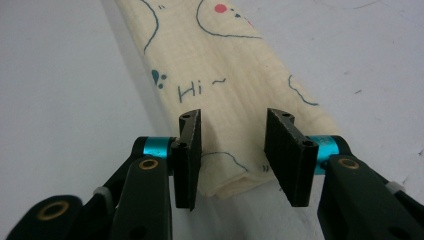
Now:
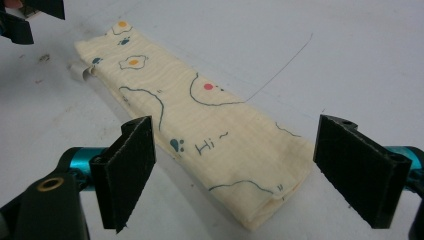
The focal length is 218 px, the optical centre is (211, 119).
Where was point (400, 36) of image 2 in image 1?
out of view
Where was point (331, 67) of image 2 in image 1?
out of view
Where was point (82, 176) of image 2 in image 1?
on the gripper
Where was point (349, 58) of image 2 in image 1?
out of view
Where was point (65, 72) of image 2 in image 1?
out of view
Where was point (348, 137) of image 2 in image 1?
on the gripper
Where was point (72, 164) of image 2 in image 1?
on the gripper
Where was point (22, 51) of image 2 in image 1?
out of view
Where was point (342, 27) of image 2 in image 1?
out of view
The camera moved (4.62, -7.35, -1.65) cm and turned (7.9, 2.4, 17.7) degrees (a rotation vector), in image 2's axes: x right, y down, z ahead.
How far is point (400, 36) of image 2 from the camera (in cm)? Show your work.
In image 1: out of view, so can't triangulate
Depth ≈ 20.3 cm
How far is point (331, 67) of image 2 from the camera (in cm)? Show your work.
In image 1: out of view, so can't triangulate
Depth ≈ 19.8 cm
